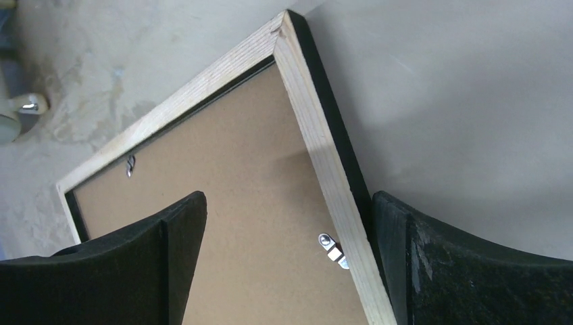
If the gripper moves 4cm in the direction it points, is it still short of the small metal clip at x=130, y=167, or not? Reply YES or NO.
YES
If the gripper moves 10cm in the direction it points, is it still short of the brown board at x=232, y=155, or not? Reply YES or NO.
NO
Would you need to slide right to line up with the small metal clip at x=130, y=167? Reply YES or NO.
NO
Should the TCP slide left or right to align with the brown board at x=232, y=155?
left
